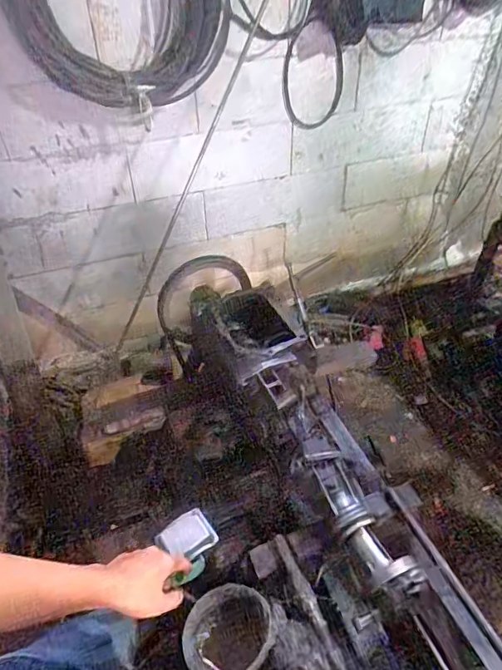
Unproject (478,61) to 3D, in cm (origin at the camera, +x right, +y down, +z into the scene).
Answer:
(82.9, -99.9, 168.8)

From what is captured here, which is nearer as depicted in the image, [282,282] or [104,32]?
[104,32]

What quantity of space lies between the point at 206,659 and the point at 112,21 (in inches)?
56.00

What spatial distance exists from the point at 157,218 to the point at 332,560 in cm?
128.2

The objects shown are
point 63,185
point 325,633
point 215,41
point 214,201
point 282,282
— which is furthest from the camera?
point 282,282

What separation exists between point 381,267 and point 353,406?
713 mm

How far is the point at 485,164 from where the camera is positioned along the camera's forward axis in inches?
76.06

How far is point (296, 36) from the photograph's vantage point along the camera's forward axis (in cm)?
138.5

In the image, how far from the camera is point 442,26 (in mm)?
1561

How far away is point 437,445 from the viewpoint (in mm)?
1633

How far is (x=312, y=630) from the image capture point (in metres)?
0.622

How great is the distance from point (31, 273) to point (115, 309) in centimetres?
31.8

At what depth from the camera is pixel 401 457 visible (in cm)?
163.8

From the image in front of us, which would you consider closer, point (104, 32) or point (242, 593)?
point (242, 593)

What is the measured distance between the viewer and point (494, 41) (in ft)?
5.403

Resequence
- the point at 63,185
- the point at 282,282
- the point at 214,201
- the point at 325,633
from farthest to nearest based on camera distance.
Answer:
the point at 282,282, the point at 214,201, the point at 63,185, the point at 325,633

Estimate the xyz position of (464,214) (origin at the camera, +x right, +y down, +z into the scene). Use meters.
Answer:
(0.949, -0.539, 2.061)

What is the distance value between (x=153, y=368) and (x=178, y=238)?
55.0 centimetres

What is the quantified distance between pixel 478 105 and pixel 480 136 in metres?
0.123

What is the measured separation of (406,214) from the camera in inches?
79.84

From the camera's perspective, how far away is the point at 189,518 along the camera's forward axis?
2.548 ft

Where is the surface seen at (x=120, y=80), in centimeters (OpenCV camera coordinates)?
(-33.8, -65.8, 119.6)

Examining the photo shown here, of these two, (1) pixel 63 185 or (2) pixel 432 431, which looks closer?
(1) pixel 63 185
